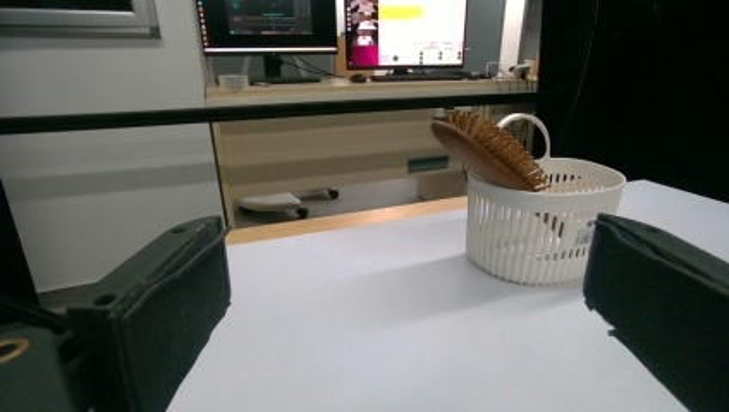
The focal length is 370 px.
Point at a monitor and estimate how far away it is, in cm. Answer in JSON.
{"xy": [406, 33], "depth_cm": 181.5}
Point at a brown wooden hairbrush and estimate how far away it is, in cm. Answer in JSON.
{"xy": [497, 158], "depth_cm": 33.3}
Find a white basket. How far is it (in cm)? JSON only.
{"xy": [530, 229], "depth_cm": 35.0}
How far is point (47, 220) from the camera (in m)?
1.254
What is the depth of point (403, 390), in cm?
26.0
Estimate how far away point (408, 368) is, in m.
0.278
